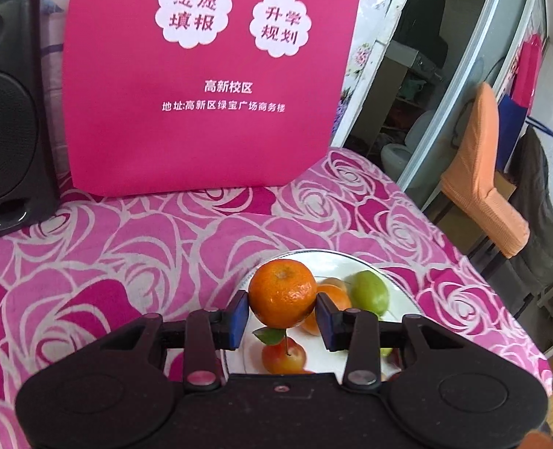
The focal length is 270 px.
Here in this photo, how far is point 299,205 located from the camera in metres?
0.325

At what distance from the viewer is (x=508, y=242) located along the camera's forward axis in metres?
0.675

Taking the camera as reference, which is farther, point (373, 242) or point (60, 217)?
point (373, 242)

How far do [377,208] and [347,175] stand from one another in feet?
0.262

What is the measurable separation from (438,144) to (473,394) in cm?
104.9

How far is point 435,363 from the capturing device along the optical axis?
5.8 centimetres

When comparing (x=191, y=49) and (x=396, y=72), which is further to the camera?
(x=396, y=72)

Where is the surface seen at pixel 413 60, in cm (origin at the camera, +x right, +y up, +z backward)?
(93.5, 114.2, -144.9)

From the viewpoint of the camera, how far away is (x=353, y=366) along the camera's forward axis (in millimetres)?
63

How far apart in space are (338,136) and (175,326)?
0.543 metres

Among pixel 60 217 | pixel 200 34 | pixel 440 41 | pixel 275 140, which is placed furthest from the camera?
pixel 440 41

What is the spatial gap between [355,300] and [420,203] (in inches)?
42.09

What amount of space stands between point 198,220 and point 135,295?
0.099 m

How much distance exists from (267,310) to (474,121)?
1.015 meters

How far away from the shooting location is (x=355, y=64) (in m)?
0.427

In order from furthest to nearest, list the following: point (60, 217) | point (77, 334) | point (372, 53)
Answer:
1. point (372, 53)
2. point (60, 217)
3. point (77, 334)

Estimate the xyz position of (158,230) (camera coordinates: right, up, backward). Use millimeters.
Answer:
(-110, -5, -236)

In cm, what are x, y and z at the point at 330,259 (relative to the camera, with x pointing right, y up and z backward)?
(5.1, -3.3, -25.4)

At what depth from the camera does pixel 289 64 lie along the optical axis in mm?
245

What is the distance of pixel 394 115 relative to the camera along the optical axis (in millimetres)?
1829

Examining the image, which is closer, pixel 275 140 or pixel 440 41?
pixel 275 140

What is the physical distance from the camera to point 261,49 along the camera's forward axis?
222 millimetres

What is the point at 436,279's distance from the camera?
0.309 m
